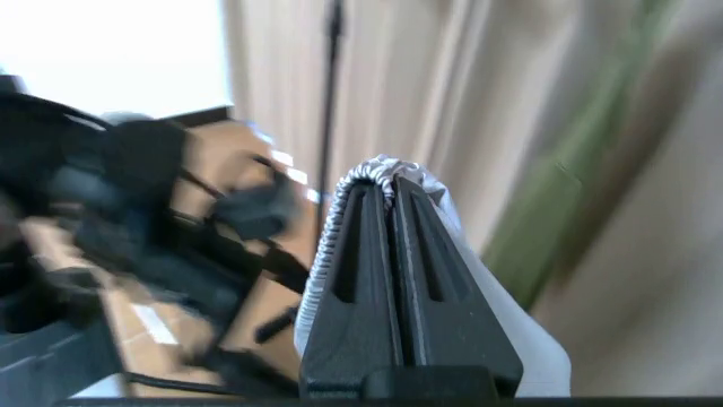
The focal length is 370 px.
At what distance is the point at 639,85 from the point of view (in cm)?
47.6

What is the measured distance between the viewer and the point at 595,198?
59.2 centimetres

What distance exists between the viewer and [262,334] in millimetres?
1011

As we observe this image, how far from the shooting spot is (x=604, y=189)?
57.5 cm

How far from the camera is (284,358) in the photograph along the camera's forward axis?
3.198 ft

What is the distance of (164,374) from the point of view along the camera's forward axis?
898mm
